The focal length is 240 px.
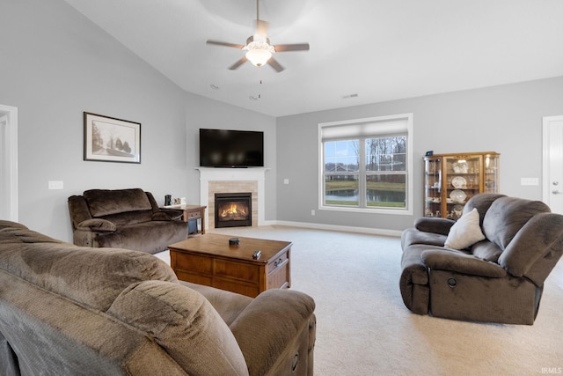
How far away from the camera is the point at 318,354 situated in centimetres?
161

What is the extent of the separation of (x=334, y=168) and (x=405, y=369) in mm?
4511

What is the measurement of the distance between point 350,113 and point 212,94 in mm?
3071

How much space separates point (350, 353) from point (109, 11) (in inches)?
193

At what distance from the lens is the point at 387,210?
5.00m

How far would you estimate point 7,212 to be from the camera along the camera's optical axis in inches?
114

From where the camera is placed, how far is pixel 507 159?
13.5 feet

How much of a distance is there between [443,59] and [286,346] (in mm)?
4232

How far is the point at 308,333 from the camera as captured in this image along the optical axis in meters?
1.16

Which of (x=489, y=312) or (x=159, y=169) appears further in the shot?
(x=159, y=169)

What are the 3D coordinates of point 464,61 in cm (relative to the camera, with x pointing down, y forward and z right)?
(-182, 350, 264)

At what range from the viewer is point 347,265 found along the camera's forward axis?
3.23m

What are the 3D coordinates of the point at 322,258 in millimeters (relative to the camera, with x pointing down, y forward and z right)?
(1023, 3531, 595)

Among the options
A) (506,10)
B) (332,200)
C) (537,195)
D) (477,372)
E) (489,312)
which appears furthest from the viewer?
(332,200)

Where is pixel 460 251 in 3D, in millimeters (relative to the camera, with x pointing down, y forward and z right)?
(607, 2330, 1717)

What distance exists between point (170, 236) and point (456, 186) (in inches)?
189

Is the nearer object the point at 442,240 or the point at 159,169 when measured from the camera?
the point at 442,240

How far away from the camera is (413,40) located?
3.12 metres

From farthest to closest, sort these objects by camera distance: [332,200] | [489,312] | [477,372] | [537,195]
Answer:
[332,200] > [537,195] > [489,312] > [477,372]

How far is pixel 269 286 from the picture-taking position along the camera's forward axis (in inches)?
82.7

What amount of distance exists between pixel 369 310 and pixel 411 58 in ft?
11.2

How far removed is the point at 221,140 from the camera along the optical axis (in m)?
5.57

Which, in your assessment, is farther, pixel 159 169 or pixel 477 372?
pixel 159 169
